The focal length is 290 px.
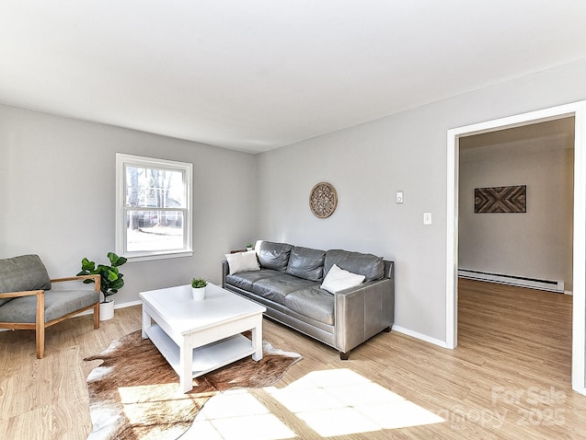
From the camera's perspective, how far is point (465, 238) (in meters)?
6.03

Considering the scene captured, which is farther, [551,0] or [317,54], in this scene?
[317,54]

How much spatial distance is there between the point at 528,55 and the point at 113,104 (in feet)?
12.3

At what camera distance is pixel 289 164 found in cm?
471

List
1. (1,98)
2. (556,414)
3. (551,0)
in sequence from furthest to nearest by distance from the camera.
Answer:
1. (1,98)
2. (556,414)
3. (551,0)

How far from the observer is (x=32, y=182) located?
3.28 meters

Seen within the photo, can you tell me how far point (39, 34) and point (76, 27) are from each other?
1.04 ft

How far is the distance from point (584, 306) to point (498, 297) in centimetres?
274

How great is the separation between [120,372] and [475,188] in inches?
258

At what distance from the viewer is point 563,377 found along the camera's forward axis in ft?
7.43

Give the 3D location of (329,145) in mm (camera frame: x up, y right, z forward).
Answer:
(1043, 517, 4020)

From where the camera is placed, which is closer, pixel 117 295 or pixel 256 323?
pixel 256 323

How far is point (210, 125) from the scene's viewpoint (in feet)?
12.2

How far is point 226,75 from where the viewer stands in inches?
94.5

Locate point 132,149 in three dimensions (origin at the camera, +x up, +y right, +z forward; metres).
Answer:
(0.98, -2.24, 3.99)

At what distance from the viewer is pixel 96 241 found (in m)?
3.74

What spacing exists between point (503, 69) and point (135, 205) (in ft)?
14.6

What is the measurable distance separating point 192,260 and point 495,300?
4784mm

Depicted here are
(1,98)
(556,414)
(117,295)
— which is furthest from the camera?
(117,295)

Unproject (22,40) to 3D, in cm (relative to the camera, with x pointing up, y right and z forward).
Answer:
(121, -183, 193)

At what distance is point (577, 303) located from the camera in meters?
2.15

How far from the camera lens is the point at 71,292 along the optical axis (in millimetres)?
3058

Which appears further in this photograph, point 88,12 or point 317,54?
point 317,54
